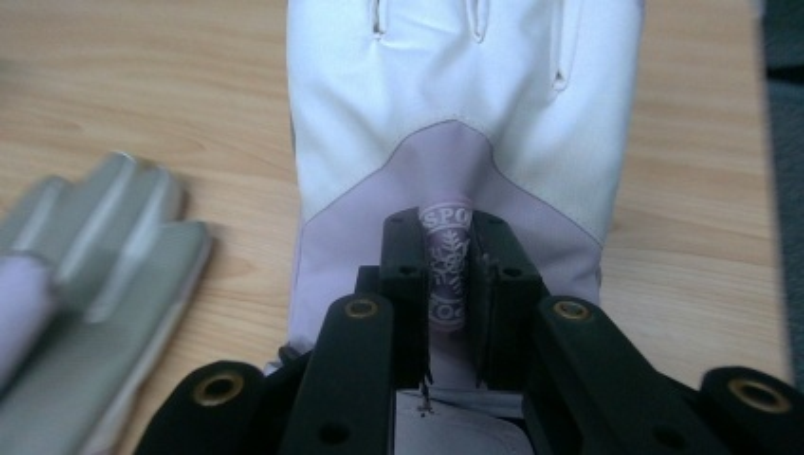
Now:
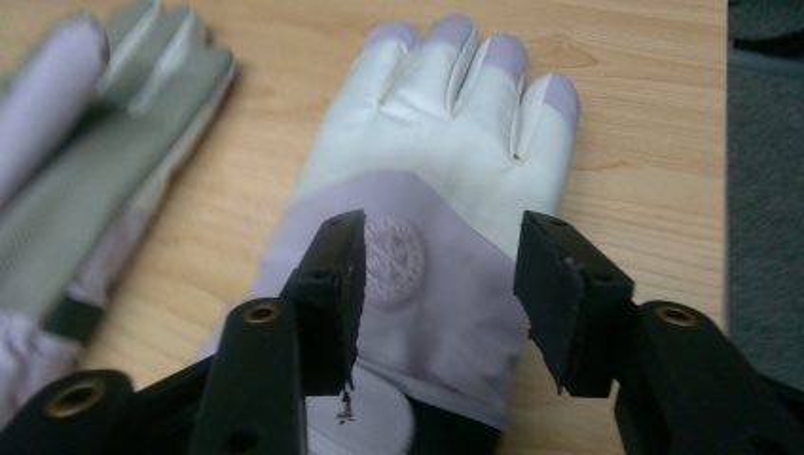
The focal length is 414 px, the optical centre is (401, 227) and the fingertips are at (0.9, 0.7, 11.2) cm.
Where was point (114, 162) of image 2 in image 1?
[69, 396]
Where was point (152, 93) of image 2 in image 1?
[117, 290]
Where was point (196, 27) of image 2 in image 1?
[170, 192]
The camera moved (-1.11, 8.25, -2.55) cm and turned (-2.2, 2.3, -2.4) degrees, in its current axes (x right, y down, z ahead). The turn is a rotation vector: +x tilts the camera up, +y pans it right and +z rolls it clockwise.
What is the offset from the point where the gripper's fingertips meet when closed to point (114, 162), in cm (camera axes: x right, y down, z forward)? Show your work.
In image 1: (69, 396)
Lens distortion: small
Without the rotation = (69, 396) rotated by (2.2, -2.3, 2.4) degrees = (39, 369)
Parallax in y = 369 - 162 = 207 px
Pixels from centre = 369 - 227 = 142 px
Depth = (focal length · move down - pixels from centre · move ahead) / parallax = (414 · 8.25 - 142 · (-2.55)) / 207 = (3415.5 - (-362.1)) / 207 = 3777.6 / 207 = 18.2 cm
Right of the camera = (x - centre x) · depth / focal length = (114 - 401) · 18.2 / 414 = -12.6 cm
Down from the camera = (y - centre y) · depth / focal length = (162 - 227) · 18.2 / 414 = -2.9 cm
From the fingertips = (right, down, depth) - fingertips = (-12.6, -2.9, 18.2) - (0.9, 0.7, 11.2) = (-13.5, -3.6, 7.0) cm
Between the fingers? no
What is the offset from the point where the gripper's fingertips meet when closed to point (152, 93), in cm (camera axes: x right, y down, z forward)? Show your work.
In image 1: (117, 290)
Lens distortion: small
Without the rotation = (117, 290) rotated by (2.2, -2.3, 2.4) degrees = (91, 263)
Parallax in y = 263 - 93 = 170 px
Pixels from centre = 263 - 227 = 36 px
Depth = (focal length · move down - pixels from centre · move ahead) / parallax = (414 · 8.25 - 36 · (-2.55)) / 170 = (3415.5 - (-91.8)) / 170 = 3507.3 / 170 = 20.6 cm
Right of the camera = (x - centre x) · depth / focal length = (152 - 401) · 20.6 / 414 = -12.4 cm
Down from the camera = (y - centre y) · depth / focal length = (93 - 227) · 20.6 / 414 = -6.7 cm
From the fingertips = (right, down, depth) - fingertips = (-12.4, -6.7, 20.6) - (0.9, 0.7, 11.2) = (-13.3, -7.4, 9.4) cm
Between the fingers? no
